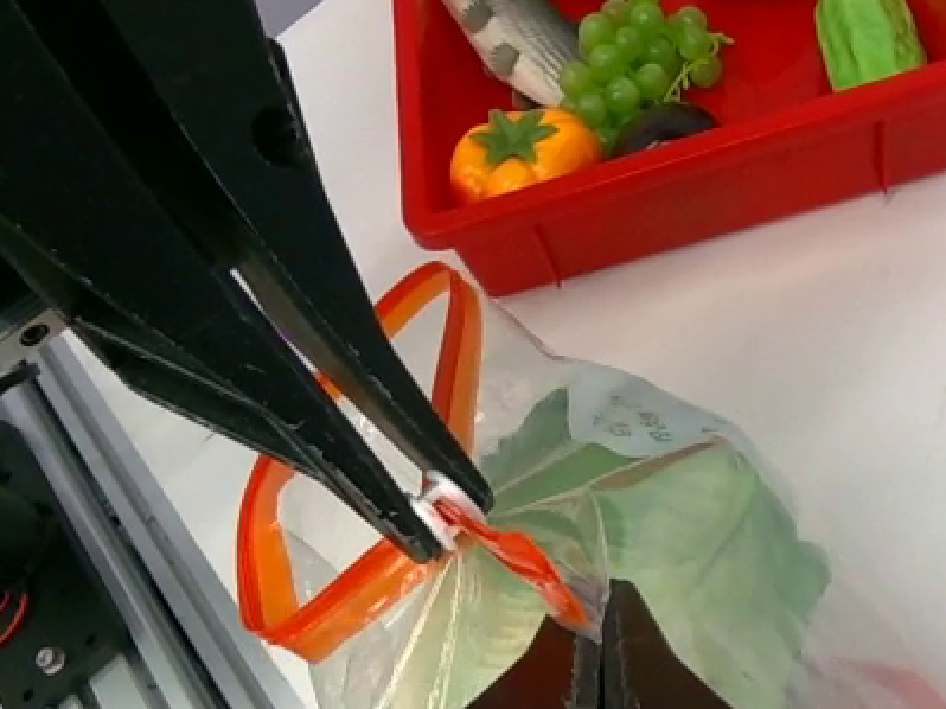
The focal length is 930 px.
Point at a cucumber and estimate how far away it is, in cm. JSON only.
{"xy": [868, 36], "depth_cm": 46.7}
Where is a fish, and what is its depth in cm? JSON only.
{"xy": [515, 29], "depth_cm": 55.4}
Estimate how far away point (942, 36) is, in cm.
45.6
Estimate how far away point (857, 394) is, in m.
0.435
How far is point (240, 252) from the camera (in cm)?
15.9
